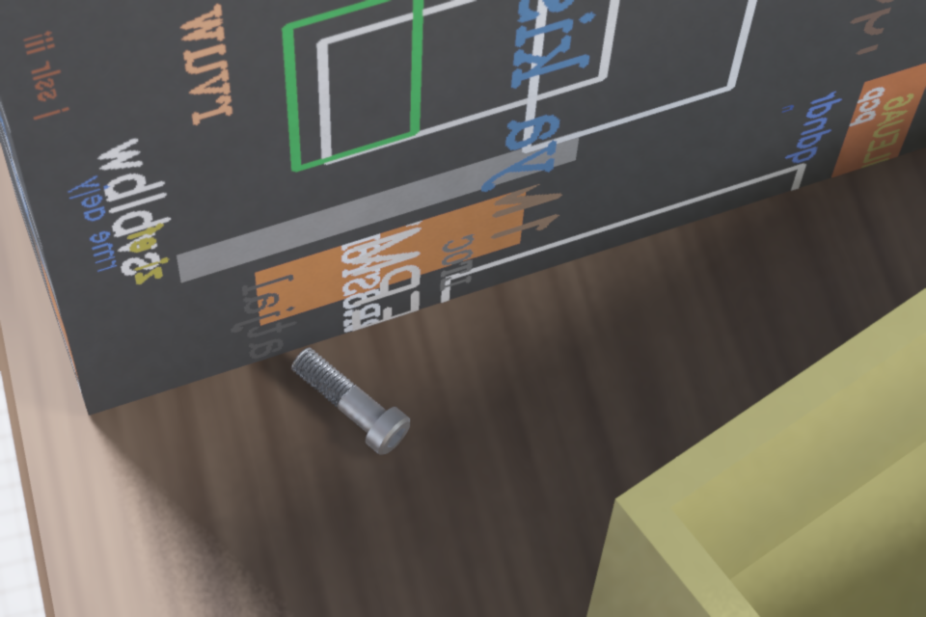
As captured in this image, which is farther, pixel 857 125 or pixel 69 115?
pixel 857 125

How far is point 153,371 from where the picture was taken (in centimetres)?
43.7

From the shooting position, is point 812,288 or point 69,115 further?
point 812,288

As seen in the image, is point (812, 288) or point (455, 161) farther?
point (812, 288)

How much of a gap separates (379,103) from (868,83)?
4.45 inches

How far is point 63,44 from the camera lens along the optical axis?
1.096 ft

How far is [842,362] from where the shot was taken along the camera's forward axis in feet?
1.22

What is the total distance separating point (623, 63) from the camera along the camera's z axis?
400mm

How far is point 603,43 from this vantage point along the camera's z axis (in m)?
0.39

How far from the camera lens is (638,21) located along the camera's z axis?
390mm

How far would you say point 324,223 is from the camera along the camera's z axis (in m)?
0.41

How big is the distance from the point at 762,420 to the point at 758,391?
8.6cm

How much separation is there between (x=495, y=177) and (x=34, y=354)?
0.10m

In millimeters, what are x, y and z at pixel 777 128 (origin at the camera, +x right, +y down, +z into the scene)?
(63, -36, 445)

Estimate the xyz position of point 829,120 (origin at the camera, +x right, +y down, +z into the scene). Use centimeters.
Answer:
(7.4, -3.8, 45.0)

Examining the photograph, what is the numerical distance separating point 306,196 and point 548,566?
89 mm

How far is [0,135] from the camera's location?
1.389 feet

